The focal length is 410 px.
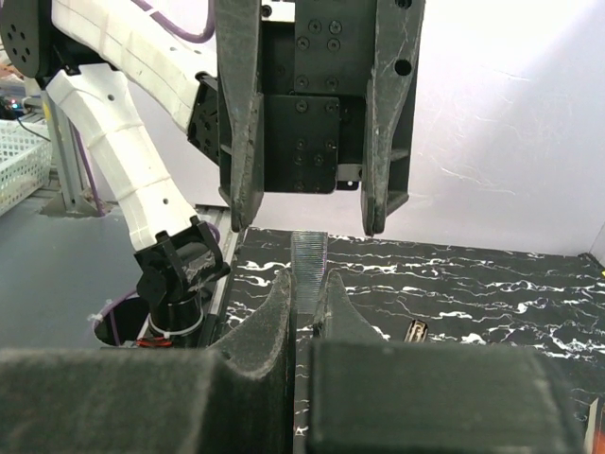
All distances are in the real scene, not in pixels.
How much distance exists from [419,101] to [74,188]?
62.8 cm

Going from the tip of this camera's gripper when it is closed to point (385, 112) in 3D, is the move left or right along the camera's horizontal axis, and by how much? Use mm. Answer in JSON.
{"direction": "right", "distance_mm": 31}

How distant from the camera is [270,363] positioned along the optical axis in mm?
65

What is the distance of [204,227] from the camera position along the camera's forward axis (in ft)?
1.592

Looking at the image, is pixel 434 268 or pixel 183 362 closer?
pixel 183 362

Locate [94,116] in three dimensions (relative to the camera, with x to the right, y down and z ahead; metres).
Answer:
(-0.210, -0.112, 0.431)

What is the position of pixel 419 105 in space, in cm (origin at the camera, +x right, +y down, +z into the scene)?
(20.3, -21.1, 70.0)

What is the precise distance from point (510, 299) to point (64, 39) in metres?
0.700

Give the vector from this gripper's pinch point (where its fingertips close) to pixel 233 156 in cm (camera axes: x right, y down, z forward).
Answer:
(-2.9, -4.6, 1.0)

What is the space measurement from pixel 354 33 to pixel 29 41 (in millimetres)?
361

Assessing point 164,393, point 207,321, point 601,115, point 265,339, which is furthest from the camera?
point 601,115

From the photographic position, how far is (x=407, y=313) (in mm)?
611

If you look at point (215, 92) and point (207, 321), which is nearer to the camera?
point (215, 92)

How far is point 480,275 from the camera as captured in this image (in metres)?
0.715

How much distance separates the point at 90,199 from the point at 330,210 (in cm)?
44.1

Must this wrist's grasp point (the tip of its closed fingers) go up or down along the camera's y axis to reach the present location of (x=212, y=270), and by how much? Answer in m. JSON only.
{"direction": "down", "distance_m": 0.033}

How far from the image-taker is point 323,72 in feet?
0.659

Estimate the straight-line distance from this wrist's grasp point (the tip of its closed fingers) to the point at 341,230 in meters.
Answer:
0.665

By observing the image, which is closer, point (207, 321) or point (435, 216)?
point (207, 321)

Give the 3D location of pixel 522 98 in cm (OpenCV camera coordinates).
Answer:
(38.4, -22.4, 68.6)

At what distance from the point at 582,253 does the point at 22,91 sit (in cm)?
149.6

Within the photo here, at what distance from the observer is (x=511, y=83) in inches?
26.54

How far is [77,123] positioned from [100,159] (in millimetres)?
42

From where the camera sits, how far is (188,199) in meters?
0.803

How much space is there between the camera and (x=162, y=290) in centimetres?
47.1

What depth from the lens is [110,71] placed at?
0.450m

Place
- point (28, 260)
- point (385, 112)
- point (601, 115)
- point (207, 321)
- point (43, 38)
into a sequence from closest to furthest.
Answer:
point (385, 112) → point (43, 38) → point (207, 321) → point (28, 260) → point (601, 115)
